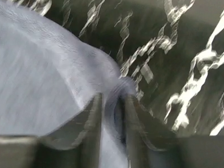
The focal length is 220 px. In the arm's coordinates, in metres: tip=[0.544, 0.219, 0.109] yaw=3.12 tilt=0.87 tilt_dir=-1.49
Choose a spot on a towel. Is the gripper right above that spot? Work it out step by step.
Towel: pixel (1, 79)
Spot straight below the gripper: (114, 97)
Offset right in the image ≈ -0.146 m
Offset up in the image ≈ 0.009 m
Image right, in the arm's axes = (cos(yaw), sin(yaw)) = (cos(3.12), sin(3.12)) = (-1.000, 0.022)
Image up, in the arm's axes = (-sin(yaw), cos(yaw)) = (-0.022, -1.000)
Move = offset right * image right + offset up * image up = -0.146 * (-1.000, 0.022) + 0.009 * (-0.022, -1.000) = (0.146, -0.012) m
Goal = tip + move = (0.544, 0.219) + (0.146, -0.012) = (0.690, 0.207) m
Length of the move = sqrt(0.146^2 + (-0.012)^2) = 0.146 m
Lined up (within 0.02 m)? 0.146 >= 0.02, so no
